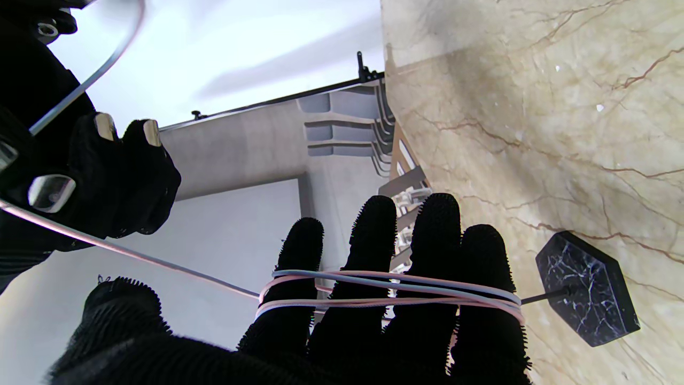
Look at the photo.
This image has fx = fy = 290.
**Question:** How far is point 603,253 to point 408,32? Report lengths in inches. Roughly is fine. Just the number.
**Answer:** 19

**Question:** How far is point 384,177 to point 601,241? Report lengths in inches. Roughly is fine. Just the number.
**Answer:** 21

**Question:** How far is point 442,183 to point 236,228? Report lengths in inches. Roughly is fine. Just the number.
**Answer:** 19

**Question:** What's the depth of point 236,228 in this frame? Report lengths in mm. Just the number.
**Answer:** 710

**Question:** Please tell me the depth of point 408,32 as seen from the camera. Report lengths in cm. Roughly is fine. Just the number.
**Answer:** 55

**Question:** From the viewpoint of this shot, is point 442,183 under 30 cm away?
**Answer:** nope

